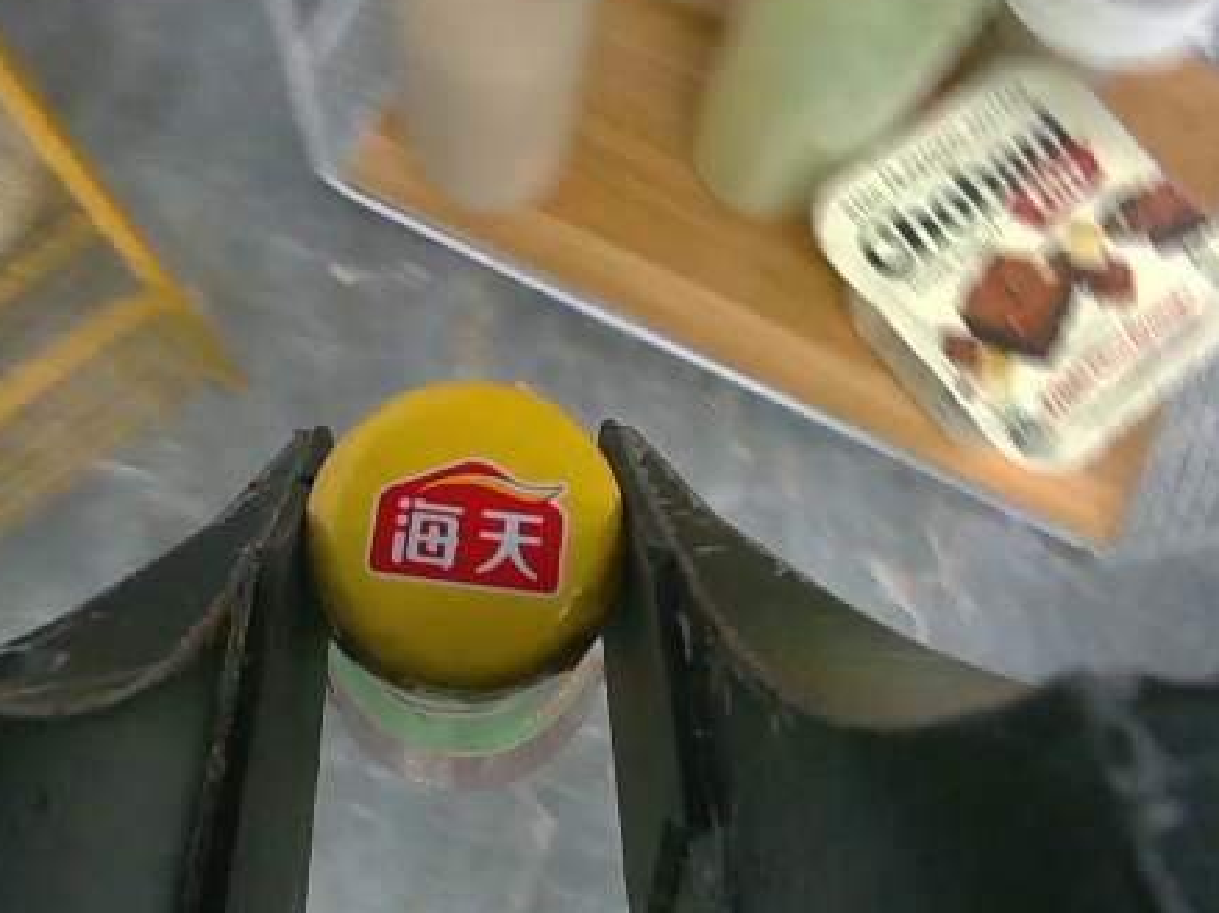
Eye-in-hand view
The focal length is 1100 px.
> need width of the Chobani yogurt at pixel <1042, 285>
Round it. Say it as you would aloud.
Eleven centimetres.
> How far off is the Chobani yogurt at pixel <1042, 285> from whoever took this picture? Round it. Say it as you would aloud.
Thirty-four centimetres.
